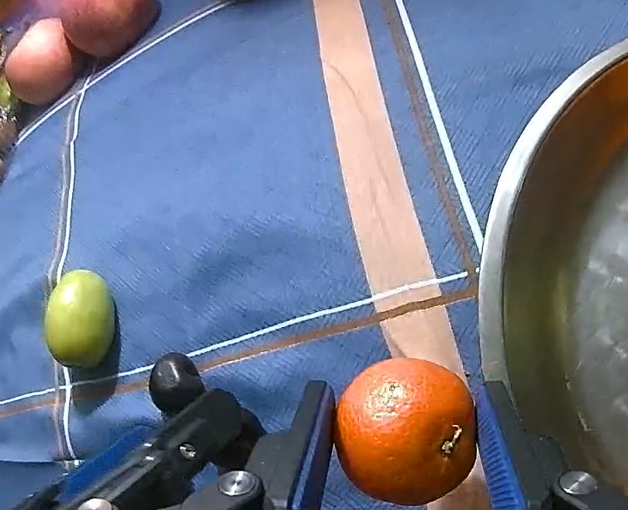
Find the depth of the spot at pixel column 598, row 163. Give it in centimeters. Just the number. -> 15
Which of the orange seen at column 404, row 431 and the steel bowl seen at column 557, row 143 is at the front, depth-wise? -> orange
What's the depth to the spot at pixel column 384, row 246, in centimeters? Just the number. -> 19
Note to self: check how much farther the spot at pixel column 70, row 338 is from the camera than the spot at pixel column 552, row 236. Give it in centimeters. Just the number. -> 6
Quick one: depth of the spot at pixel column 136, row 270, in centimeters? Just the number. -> 24
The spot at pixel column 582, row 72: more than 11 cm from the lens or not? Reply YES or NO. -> YES
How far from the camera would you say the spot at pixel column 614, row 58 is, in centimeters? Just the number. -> 14
